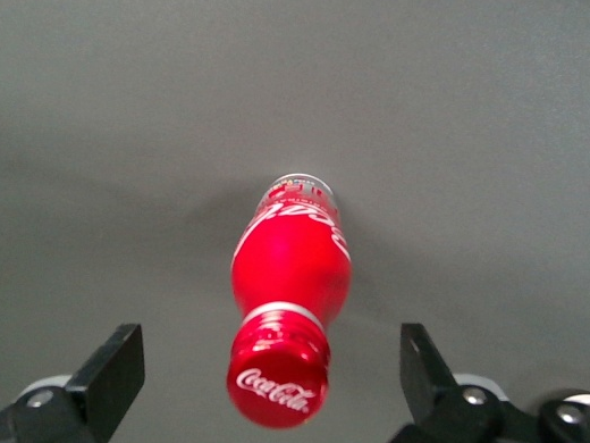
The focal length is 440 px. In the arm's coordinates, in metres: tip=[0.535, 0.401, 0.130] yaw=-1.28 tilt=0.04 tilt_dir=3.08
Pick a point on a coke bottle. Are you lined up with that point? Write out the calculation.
Coke bottle: at (287, 295)
Spot straight below the gripper: (267, 331)
Offset right in the picture ≈ 0.008 m
Offset up in the picture ≈ 0.012 m
Picture right, in the arm's axes = (cos(yaw), sin(yaw)) = (cos(-1.28), sin(-1.28)) = (0.287, -0.958)
Picture up, in the arm's axes = (-sin(yaw), cos(yaw)) = (0.958, 0.287)
Move = offset right × picture right + offset up × picture up = 0.008 × (0.287, -0.958) + 0.012 × (0.958, 0.287) = (0.014, -0.004) m
Goal = tip + move = (0.535, 0.401) + (0.014, -0.004) = (0.549, 0.397) m
Length of the move = √(0.014² + (-0.004)²) = 0.015 m
Lined up (within 0.02 m)? 0.015 < 0.02, so yes
